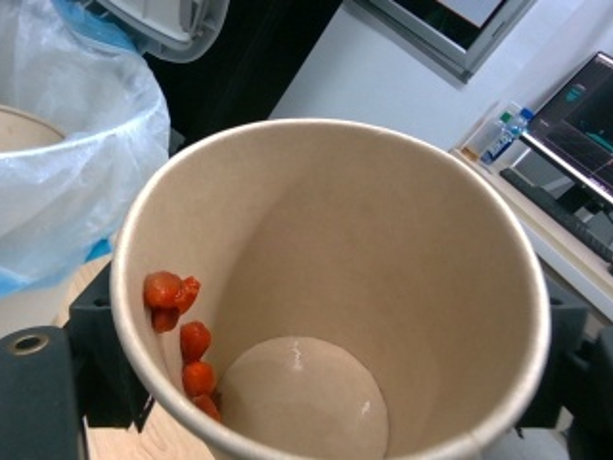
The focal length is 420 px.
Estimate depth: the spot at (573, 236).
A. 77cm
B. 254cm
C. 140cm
C
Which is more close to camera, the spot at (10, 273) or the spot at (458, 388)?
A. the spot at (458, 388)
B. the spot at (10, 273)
A
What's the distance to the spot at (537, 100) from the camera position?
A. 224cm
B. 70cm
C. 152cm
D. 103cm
C
